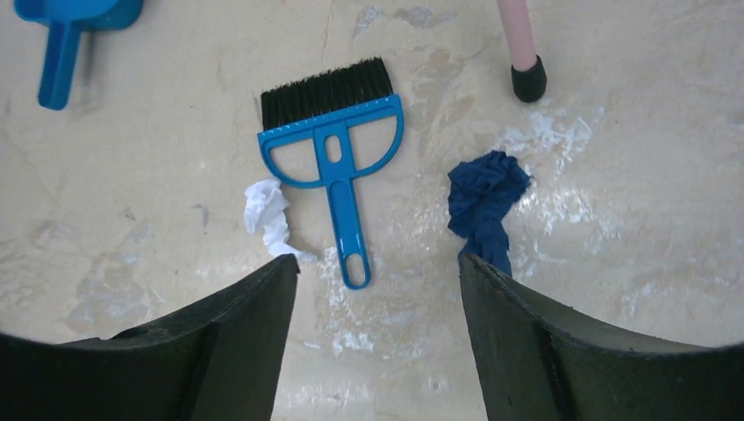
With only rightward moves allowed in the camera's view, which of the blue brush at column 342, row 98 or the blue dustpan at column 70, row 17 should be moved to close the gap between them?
The blue dustpan.
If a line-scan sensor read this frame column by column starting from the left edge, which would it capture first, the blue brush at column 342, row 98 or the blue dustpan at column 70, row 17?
The blue dustpan.
